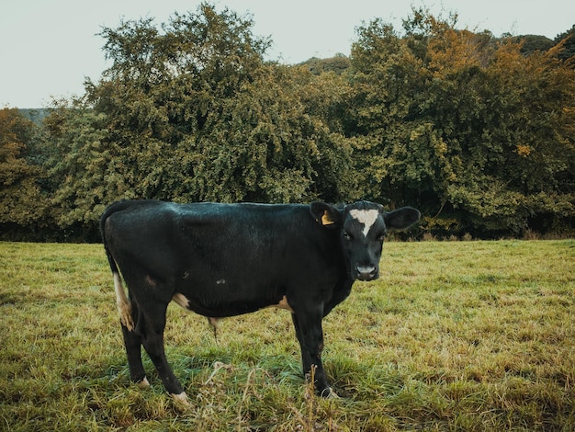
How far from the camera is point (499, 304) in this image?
7234 mm

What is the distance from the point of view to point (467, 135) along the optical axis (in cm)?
2533

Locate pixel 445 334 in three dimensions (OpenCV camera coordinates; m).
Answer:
(2.08, 1.55, 5.73)

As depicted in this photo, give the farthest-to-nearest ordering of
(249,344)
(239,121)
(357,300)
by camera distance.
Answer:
(239,121) > (357,300) > (249,344)

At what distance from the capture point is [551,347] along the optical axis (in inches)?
198

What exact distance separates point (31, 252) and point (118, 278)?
13.3 meters

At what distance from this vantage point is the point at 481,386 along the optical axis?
3990 millimetres

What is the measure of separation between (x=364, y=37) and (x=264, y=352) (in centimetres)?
2738

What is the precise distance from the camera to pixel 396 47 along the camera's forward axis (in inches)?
1057

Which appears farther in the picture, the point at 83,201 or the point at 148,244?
the point at 83,201

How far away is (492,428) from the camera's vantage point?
3303 mm

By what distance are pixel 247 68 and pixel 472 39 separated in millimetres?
15449

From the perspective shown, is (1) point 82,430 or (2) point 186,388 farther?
(2) point 186,388

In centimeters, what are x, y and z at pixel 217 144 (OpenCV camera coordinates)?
(-344, -349, 2131)

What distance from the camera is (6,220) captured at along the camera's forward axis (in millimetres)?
24297

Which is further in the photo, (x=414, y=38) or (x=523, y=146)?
(x=414, y=38)

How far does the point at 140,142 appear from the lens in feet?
73.5

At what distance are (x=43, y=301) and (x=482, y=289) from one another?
801 centimetres

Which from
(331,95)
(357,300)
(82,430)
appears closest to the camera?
(82,430)

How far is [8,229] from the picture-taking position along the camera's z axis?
2566 cm

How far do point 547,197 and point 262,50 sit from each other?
18.0 m

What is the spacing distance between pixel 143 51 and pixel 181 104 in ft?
14.2

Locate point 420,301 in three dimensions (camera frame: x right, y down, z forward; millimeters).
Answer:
(2294, 1468, 7523)
